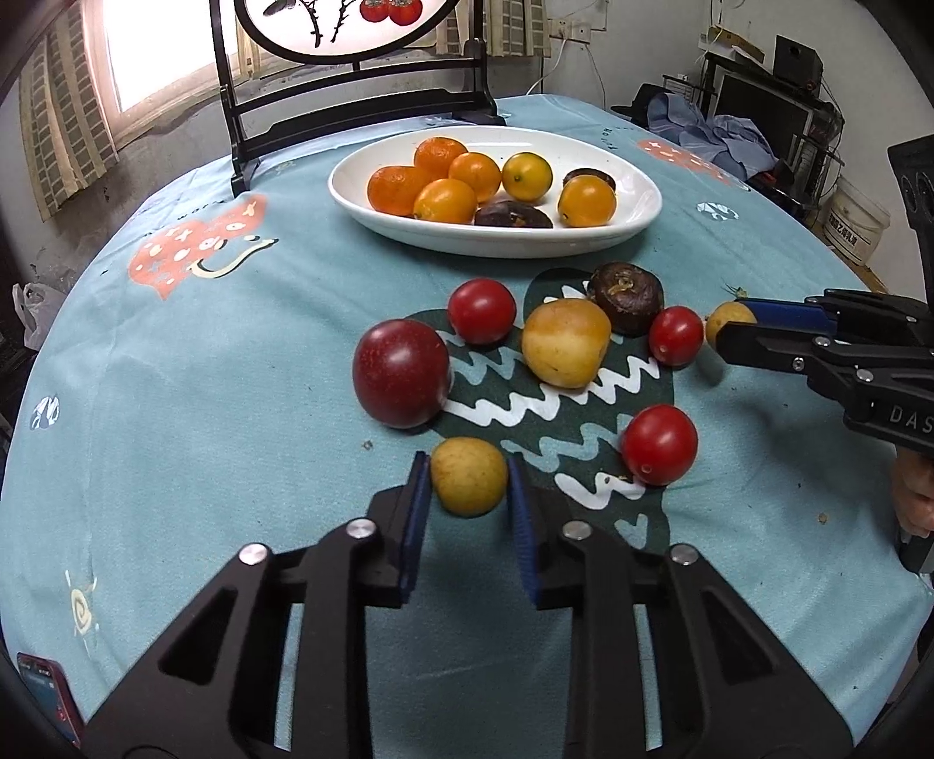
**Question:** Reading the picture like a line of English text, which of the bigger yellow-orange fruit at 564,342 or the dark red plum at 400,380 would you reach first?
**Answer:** the dark red plum

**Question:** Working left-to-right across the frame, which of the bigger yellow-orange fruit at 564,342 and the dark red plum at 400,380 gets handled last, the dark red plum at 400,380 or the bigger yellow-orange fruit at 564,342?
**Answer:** the bigger yellow-orange fruit

